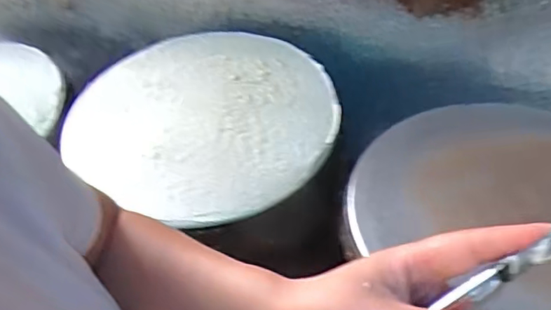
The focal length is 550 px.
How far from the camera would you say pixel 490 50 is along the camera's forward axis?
2.814ft

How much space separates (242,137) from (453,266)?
1.597 feet

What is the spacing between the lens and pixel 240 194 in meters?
0.675

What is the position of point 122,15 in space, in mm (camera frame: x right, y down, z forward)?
(-311, -284, 1110)

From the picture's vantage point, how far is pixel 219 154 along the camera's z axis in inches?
28.70

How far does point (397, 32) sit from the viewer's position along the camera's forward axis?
3.043ft

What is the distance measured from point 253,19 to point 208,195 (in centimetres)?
49.5

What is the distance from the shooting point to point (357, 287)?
0.941 ft

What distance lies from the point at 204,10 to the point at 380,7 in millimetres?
361

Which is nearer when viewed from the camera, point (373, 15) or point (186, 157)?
point (186, 157)

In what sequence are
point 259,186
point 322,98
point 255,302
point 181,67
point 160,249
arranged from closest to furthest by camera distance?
point 255,302 < point 160,249 < point 259,186 < point 322,98 < point 181,67

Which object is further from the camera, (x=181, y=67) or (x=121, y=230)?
(x=181, y=67)

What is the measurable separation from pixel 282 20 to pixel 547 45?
0.463 m

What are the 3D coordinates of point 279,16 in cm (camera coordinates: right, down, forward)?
(0.7, -26.2, 103.5)

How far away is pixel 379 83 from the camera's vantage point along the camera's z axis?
3.299 ft

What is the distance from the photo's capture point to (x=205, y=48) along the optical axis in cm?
91.8

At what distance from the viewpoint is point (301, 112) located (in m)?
0.770

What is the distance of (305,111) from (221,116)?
119 mm

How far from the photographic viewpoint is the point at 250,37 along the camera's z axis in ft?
3.028

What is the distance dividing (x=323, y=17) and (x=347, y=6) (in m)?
0.059

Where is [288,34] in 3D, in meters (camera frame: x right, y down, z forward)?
(0.024, -0.227, 1.030)

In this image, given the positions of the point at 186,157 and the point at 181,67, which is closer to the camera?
the point at 186,157

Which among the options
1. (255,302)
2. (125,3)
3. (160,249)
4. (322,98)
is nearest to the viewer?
(255,302)
